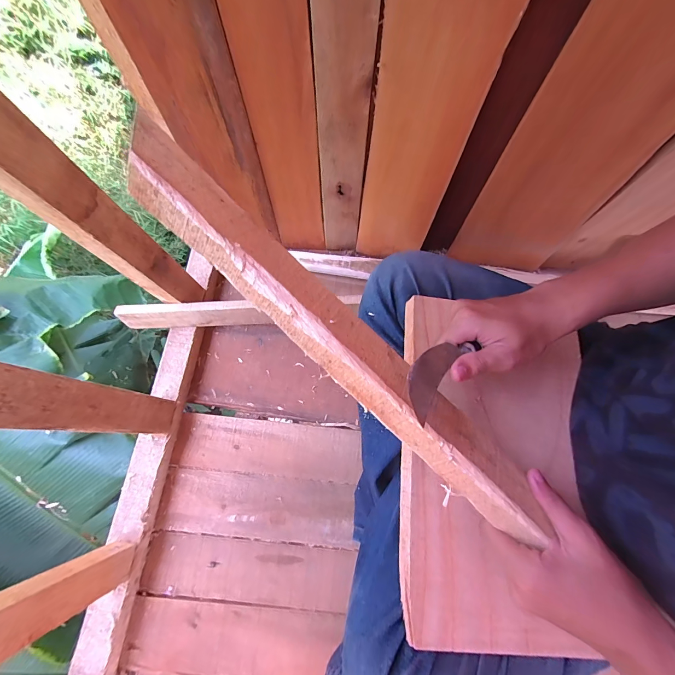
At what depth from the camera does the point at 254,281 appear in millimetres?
244

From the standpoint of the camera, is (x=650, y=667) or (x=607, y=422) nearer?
(x=650, y=667)

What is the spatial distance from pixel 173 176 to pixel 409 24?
25.1cm

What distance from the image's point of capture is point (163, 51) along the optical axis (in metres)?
0.327

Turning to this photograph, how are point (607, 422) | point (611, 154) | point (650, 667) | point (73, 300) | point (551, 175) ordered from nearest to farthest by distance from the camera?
point (650, 667) < point (607, 422) < point (611, 154) < point (551, 175) < point (73, 300)

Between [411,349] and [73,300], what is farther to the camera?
[73,300]

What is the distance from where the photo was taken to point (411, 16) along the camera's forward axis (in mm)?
286

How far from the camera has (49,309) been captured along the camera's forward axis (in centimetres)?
122.5

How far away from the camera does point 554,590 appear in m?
0.237

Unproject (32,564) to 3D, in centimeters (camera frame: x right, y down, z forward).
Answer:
(-85.0, 63.2, 91.2)

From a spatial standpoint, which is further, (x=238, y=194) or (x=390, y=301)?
(x=238, y=194)

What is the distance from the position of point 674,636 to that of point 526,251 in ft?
1.712

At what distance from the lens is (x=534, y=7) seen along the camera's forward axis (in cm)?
27.1

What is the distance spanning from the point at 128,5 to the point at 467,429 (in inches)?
18.88

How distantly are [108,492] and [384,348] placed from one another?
1.119 metres

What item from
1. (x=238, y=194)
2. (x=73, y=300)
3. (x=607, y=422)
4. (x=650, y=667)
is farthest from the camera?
(x=73, y=300)

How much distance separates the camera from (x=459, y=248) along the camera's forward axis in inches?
23.86

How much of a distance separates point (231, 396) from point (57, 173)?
0.380 metres

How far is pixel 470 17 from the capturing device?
291 millimetres

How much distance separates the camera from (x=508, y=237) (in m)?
0.558

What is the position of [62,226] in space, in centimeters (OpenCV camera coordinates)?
(-28.2, -11.3, 33.5)

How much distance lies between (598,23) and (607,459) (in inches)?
14.98

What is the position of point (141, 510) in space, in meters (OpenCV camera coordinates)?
(-0.287, 0.253, 0.481)
